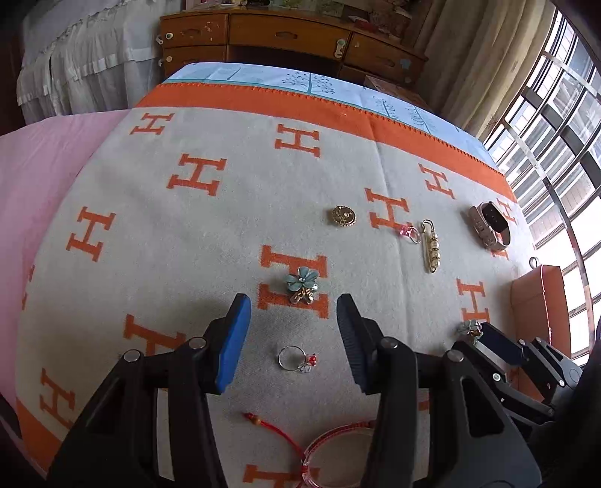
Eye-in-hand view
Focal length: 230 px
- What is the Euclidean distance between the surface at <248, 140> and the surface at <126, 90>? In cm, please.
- 113.4 centimeters.
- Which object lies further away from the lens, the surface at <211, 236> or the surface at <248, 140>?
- The surface at <248, 140>.
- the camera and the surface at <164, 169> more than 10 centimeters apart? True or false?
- True.
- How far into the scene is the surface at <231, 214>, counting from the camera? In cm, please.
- 16.7 centimeters.
